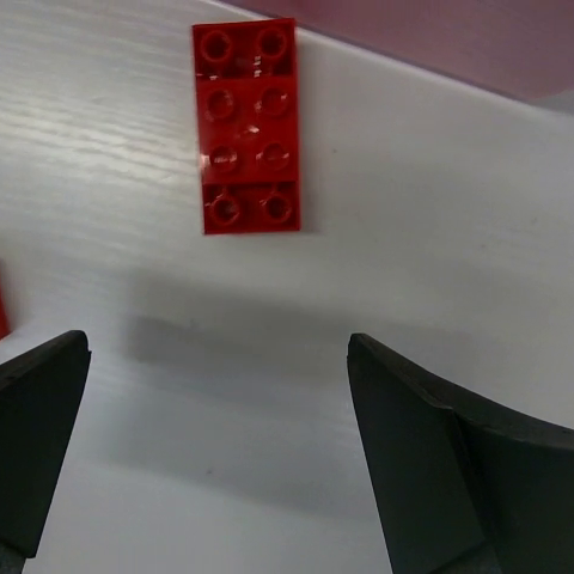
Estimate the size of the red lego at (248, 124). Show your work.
Real size ≈ 6.2 cm
Edges: (243, 23), (254, 231)
Apparent size = √((254 − 243)² + (231 − 23)²) = 208 px
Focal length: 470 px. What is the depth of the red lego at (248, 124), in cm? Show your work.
Distance = focal length × real size ÷ apparent size = 470 × 6.2 ÷ 208 = 14.0 cm
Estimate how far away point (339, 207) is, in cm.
16.6
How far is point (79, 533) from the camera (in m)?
0.20
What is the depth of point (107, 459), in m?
0.19
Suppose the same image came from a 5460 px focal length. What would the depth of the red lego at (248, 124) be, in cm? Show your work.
Distance = focal length × real size ÷ apparent size = 5460 × 6.2 ÷ 208 = 162.8 cm
